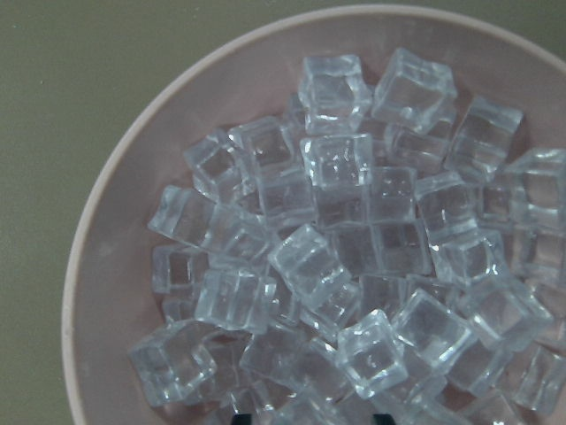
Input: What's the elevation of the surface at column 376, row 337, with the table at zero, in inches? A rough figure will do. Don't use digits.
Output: Two inches
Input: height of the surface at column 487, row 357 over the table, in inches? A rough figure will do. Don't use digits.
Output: Two inches
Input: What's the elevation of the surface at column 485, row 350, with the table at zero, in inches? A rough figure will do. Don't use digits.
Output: Two inches
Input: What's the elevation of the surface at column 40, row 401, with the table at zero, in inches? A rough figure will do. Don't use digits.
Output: Zero inches
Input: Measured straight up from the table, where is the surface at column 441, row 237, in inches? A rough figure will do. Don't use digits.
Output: Two inches
